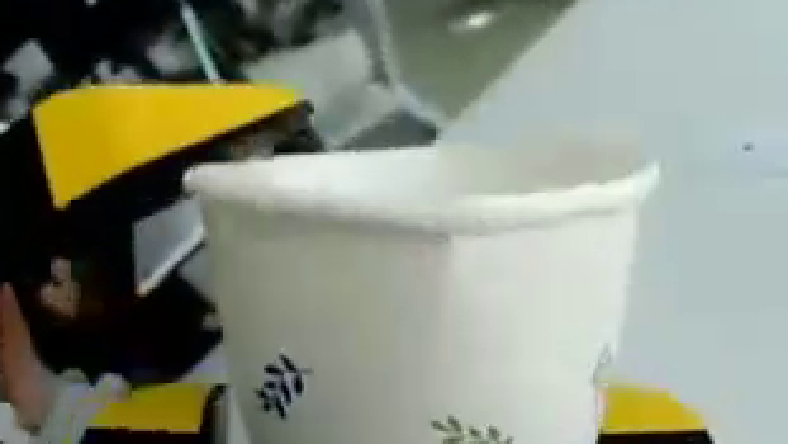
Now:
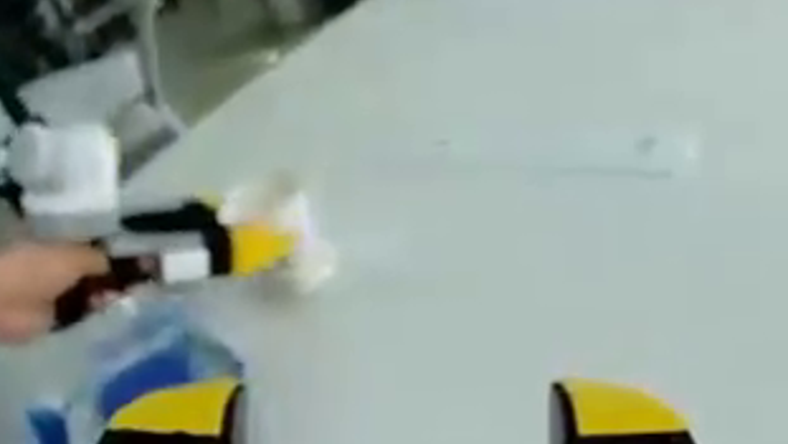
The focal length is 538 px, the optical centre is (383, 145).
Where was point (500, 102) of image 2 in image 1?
out of view
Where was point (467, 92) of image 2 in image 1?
[752, 85]
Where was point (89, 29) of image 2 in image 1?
[292, 9]
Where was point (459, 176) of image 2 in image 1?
[767, 183]
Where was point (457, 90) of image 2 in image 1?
[741, 81]
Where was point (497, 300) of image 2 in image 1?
out of view
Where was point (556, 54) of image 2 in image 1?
out of view
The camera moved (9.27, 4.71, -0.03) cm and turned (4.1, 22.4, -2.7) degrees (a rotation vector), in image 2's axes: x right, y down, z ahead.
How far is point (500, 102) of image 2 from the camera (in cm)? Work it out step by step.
Same point in image 1: out of view, so can't triangulate
Depth: about 54.9 cm
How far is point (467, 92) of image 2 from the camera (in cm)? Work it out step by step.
Same point in image 1: (752, 85)
Lens distortion: too large to triangulate
Depth: about 59.5 cm
